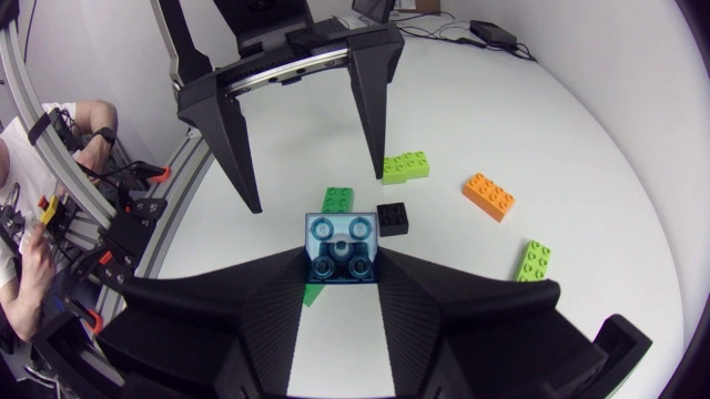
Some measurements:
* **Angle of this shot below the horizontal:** 51°
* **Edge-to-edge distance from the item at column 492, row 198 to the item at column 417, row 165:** 5cm
